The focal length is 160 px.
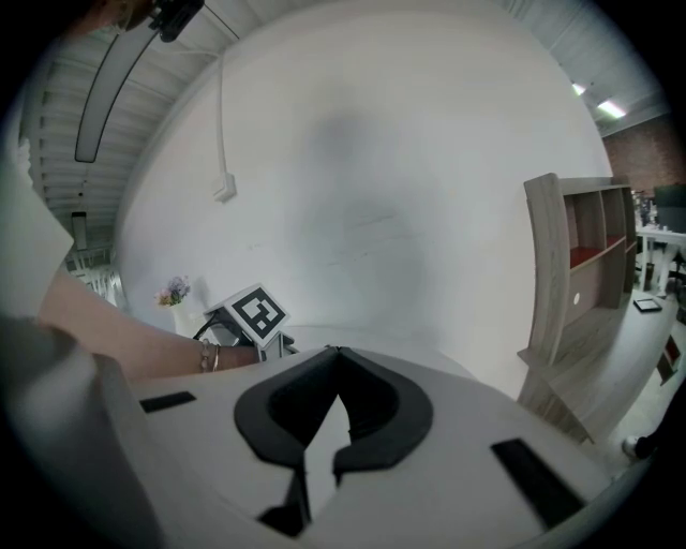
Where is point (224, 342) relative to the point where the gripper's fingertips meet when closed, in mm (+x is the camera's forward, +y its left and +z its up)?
(77, 151, -48)

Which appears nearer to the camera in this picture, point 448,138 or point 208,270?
point 448,138

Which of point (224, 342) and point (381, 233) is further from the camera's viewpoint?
point (381, 233)

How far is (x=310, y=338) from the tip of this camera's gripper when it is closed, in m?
0.375

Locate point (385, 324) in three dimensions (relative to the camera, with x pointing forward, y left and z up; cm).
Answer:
(48.2, -14.4, -17.4)

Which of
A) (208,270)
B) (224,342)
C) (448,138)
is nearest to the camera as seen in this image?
(224,342)

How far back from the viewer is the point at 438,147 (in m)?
0.359

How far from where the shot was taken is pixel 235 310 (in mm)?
159

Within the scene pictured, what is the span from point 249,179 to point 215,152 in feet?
0.938

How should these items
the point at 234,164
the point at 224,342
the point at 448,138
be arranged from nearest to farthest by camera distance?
the point at 224,342
the point at 448,138
the point at 234,164

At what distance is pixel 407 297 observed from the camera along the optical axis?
454 mm

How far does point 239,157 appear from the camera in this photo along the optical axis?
0.497 meters

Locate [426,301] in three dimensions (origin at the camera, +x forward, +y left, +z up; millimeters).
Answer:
(443, -258, -98)

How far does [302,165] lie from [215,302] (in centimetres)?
70.4

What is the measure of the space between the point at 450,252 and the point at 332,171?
41.9cm

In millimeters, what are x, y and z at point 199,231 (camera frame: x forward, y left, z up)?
(602, 647, 176)

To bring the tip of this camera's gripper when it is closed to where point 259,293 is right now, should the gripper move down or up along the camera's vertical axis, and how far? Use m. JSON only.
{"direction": "up", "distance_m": 0.021}

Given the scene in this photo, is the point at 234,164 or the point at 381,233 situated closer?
the point at 381,233

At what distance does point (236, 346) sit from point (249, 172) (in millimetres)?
599

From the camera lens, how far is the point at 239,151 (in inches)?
19.43

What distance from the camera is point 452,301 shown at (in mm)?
424

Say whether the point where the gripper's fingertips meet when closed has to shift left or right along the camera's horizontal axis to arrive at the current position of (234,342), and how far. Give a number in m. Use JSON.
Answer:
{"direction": "left", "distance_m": 0.138}

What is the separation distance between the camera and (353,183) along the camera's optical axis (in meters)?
0.435

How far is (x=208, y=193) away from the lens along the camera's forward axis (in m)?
0.558

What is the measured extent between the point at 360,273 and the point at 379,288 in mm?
73

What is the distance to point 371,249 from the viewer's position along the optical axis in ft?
1.498

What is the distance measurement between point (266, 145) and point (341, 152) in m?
0.288
